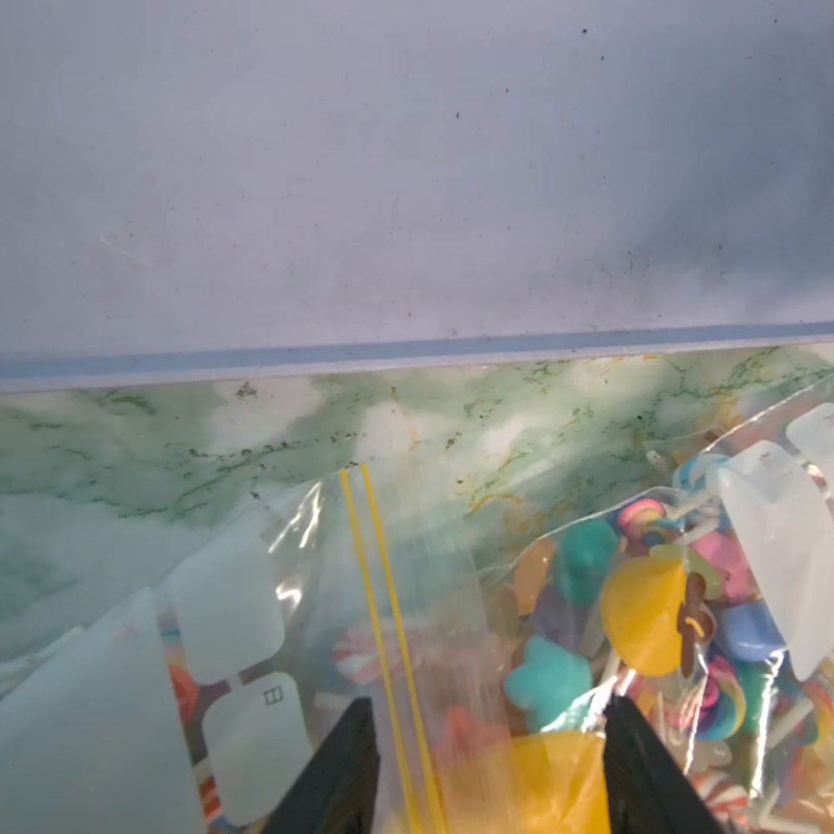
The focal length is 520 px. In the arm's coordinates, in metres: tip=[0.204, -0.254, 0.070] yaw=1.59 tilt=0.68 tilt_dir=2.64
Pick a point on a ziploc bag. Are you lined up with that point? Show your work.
Ziploc bag: at (65, 785)
Going straight down, the gripper lands at: (426, 662)
Error right in the image ≈ -0.073 m
Error up in the image ≈ -0.014 m
Image right, in the arm's axes = (cos(yaw), sin(yaw)) = (cos(1.59), sin(1.59)) = (-0.019, 1.000)
Image up, in the arm's axes = (-sin(yaw), cos(yaw)) = (-1.000, -0.019)
Move = error right * image right + error up * image up = -0.073 * (-0.019, 1.000) + (-0.014) * (-1.000, -0.019) = (0.015, -0.073) m
Target = tip + move = (0.204, -0.254) + (0.015, -0.073) = (0.219, -0.327) m
Length of the move = sqrt(0.015^2 + (-0.073)^2) = 0.075 m
Lined up (within 0.02 m)? 0.075 >= 0.02, so no
